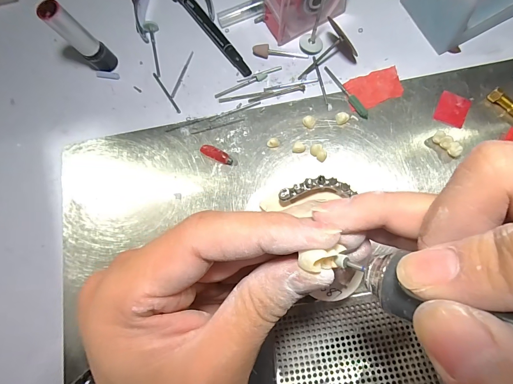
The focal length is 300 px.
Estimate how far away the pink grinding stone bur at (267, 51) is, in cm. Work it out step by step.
Edges: (254, 55), (307, 55)
Actual size ≈ 4.3 cm
Size in pixels = 307 − 254 = 53 px
Depth = focal length × actual size / size in pixels = 300 × 4.3 / 53 = 24.3 cm
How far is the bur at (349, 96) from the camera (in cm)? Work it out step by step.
Edges: (326, 66), (367, 118)
Actual size ≈ 5.2 cm
Size in pixels = √((367 − 326)² + (118 − 66)²) = 66 px
Depth = focal length × actual size / size in pixels = 300 × 5.2 / 66 = 23.6 cm
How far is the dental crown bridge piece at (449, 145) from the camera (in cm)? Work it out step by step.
Edges: (435, 133), (461, 154)
Actual size ≈ 2.4 cm
Size in pixels = √((461 − 435)² + (154 − 133)²) = 33 px
Depth = focal length × actual size / size in pixels = 300 × 2.4 / 33 = 21.8 cm
